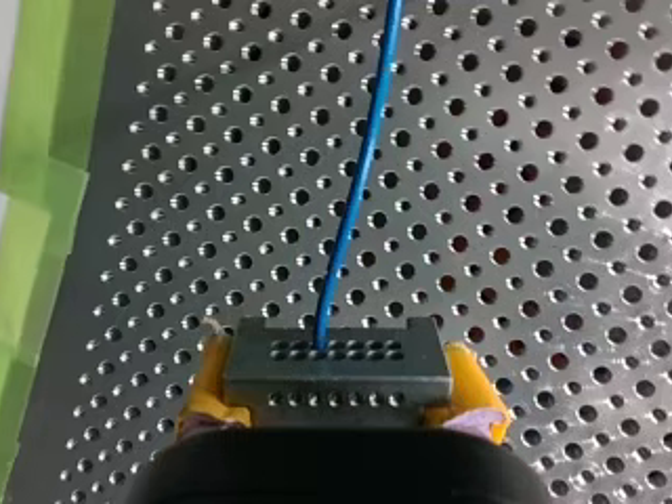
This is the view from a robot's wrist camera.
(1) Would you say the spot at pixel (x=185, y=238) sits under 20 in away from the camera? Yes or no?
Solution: Yes.
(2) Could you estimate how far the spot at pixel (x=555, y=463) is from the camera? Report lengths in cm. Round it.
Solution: 31 cm.
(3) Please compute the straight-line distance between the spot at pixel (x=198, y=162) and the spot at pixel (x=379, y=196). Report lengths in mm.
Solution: 93 mm.
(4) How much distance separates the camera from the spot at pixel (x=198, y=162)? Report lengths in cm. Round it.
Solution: 32 cm.
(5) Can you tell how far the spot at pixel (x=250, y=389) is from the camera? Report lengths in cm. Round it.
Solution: 12 cm.
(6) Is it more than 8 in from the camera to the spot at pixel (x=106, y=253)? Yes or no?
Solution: Yes.
